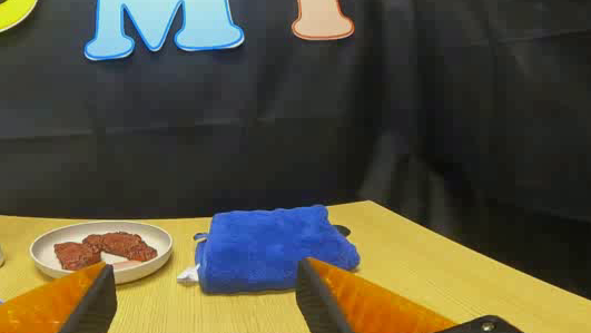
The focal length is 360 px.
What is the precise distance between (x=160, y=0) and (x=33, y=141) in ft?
1.569

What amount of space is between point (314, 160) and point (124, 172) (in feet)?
1.453

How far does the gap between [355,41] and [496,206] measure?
57.7cm

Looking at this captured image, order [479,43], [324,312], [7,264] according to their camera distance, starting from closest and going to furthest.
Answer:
1. [324,312]
2. [7,264]
3. [479,43]

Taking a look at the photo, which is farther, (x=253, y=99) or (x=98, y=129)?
(x=253, y=99)

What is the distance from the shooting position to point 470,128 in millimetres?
817

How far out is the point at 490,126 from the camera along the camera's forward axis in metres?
0.771

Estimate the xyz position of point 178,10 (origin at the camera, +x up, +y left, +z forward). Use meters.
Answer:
(0.408, 0.254, 0.729)

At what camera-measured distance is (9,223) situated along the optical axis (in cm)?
56.2

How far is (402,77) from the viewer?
88.1cm

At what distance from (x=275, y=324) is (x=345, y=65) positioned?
702 mm

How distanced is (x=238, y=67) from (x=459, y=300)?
2.233 feet

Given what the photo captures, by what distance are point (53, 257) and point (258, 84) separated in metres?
0.589

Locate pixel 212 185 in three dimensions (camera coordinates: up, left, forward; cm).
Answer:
(-5.1, 18.6, 80.9)

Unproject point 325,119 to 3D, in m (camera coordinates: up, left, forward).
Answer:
(0.125, -0.074, 0.868)

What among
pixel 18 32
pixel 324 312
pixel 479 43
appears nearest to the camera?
pixel 324 312

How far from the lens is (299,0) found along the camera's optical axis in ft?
2.637

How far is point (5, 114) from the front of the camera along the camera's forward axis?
61.4cm

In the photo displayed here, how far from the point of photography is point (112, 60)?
0.698 m

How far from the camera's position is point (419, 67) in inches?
35.47

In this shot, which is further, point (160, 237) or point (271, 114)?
point (271, 114)

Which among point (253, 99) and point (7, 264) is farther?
point (253, 99)

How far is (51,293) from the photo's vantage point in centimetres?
10.2
